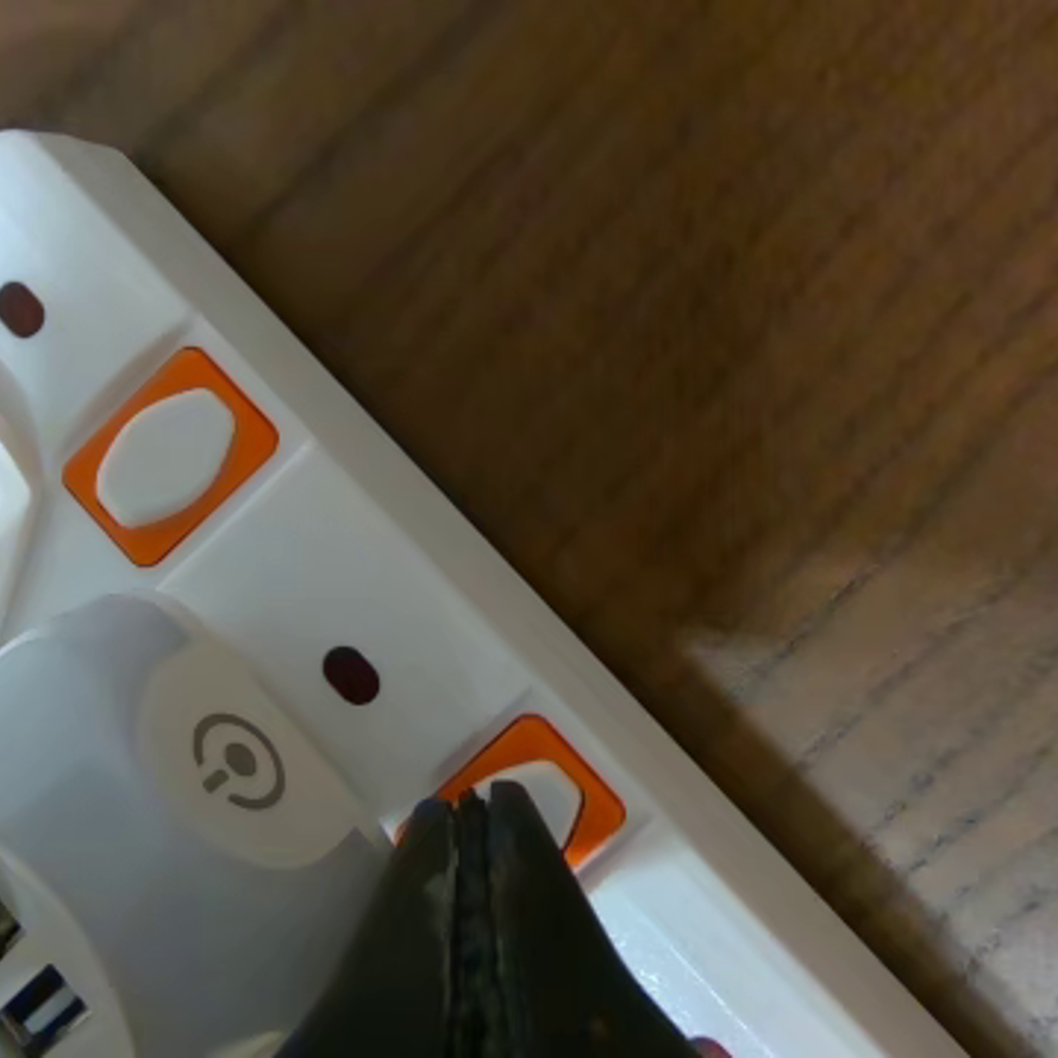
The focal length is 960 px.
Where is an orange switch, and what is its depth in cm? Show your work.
Pixel: (186, 442)
Edges: (100, 526), (237, 389)
Size in pixels = √((237 - 100)² + (526 - 389)²) = 194 px
Real size ≈ 2.1 cm
Depth = focal length × real size / size in pixels = 960 × 2.1 / 194 = 10.4 cm
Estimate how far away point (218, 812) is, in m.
0.076
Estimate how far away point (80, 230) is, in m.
0.103
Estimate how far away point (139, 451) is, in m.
0.103
